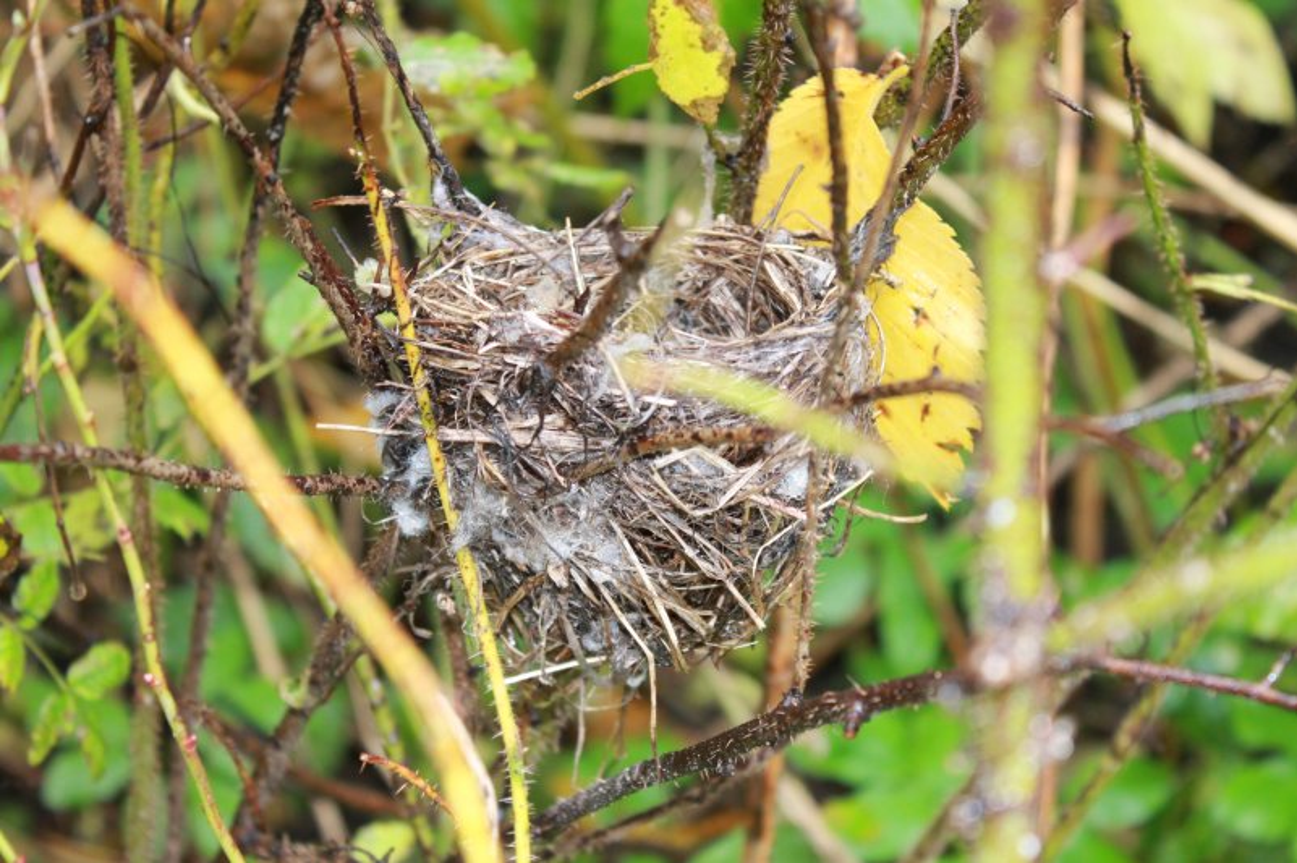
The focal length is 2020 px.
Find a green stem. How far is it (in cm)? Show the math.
Pixel: (1171, 250)
Endpoints: (1126, 46), (1223, 444)
Span in the image = sqrt((1223 - 1126)^2 + (444 - 46)^2) = 410 px
Real span: about 7.6 cm
Depth = focal length * real span / span in the image = 2020 * 7.6 / 410 = 37.4 cm
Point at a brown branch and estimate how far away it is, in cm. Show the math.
Pixel: (752, 740)
Endpoints: (535, 824), (956, 672)
Span in the image = sqrt((956 - 535)^2 + (824 - 672)^2) = 448 px
Real span: about 6.9 cm
Depth = focal length * real span / span in the image = 2020 * 6.9 / 448 = 31.1 cm
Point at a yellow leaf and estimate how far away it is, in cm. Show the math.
Pixel: (907, 282)
Endpoints: (810, 81), (962, 473)
Span in the image = sqrt((962 - 810)^2 + (473 - 81)^2) = 420 px
Real span: about 7.4 cm
Depth = focal length * real span / span in the image = 2020 * 7.4 / 420 = 35.6 cm
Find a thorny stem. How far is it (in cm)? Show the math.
Pixel: (452, 520)
Endpoints: (369, 165), (530, 855)
Span in the image = sqrt((530 - 369)^2 + (855 - 165)^2) = 709 px
Real span: about 11.1 cm
Depth = focal length * real span / span in the image = 2020 * 11.1 / 709 = 31.6 cm
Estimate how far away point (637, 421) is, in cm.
33.6
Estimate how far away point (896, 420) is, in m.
0.361
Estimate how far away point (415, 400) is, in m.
0.336
